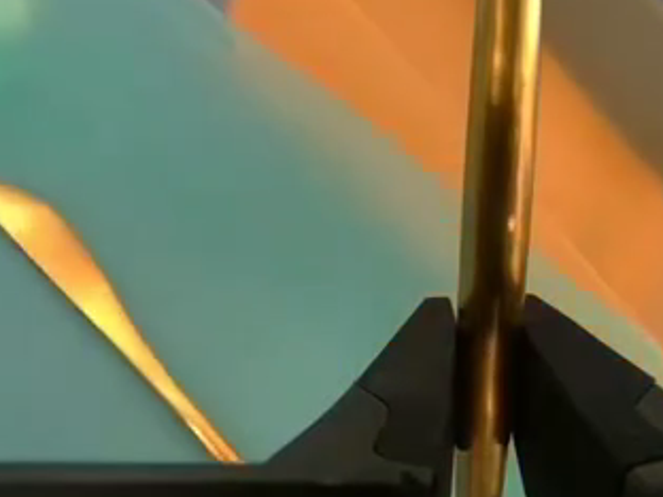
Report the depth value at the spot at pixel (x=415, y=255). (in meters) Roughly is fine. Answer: approx. 0.28m
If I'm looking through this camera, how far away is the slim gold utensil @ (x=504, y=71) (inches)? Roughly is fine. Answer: approx. 3in
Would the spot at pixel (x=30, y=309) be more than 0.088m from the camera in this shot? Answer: yep
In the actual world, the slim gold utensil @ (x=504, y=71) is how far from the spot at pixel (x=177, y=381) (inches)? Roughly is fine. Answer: approx. 7in
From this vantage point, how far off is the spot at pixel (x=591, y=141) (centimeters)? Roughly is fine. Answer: approx. 37cm
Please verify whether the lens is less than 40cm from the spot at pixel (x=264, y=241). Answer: yep
